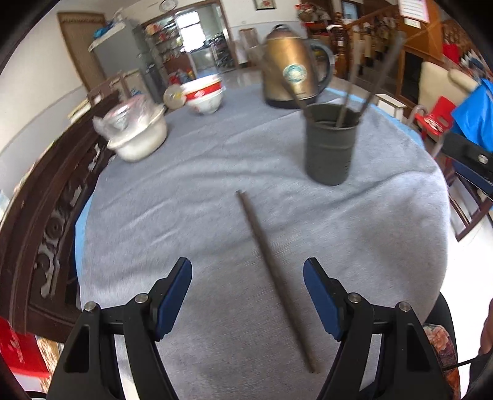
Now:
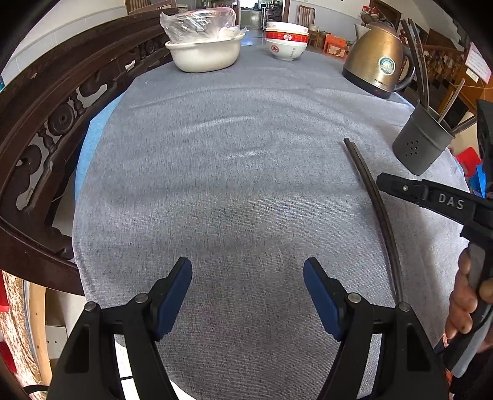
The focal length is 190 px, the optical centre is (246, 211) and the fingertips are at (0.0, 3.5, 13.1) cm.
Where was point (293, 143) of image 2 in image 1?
[196, 214]
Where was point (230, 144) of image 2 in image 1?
[154, 231]
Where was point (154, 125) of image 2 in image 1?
[114, 223]
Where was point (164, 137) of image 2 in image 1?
[119, 233]
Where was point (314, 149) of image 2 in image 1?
[212, 213]
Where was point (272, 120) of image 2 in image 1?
[183, 197]
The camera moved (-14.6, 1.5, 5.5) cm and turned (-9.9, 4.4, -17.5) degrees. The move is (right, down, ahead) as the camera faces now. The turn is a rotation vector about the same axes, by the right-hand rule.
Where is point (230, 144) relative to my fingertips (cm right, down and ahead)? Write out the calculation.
Match in image 1: (154, 231)
Lens distortion: too large to triangulate
Depth ≈ 21.1 cm
Right of the camera ≈ -1.8 cm
Down from the camera ≈ -7.8 cm
From the fingertips = (right, down, depth) - fingertips = (-1.8, -7.8, 21.1) - (0.0, 3.5, 13.1) = (-1.8, -11.3, 8.0) cm
Between the fingers? no
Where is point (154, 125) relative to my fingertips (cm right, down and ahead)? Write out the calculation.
Match in image 1: (114, 223)
Lens distortion: too large to triangulate
Depth ≈ 23.1 cm
Right of the camera ≈ -13.2 cm
Down from the camera ≈ -12.4 cm
From the fingertips = (right, down, depth) - fingertips = (-13.2, -12.4, 23.1) - (0.0, 3.5, 13.1) = (-13.2, -15.9, 10.0) cm
Between the fingers? no
